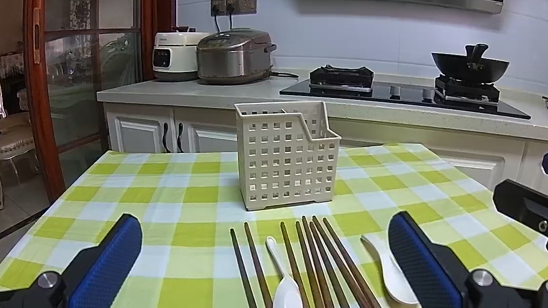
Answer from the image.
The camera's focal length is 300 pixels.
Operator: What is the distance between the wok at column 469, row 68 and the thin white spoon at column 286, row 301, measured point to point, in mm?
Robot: 899 millimetres
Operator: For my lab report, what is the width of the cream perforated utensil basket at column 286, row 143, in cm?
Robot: 14.8 centimetres
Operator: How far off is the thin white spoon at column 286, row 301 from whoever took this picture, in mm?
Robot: 245 millimetres
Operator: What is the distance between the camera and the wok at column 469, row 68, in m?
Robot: 0.774 metres
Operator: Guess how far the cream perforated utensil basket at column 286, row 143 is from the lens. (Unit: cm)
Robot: 42.0 centimetres
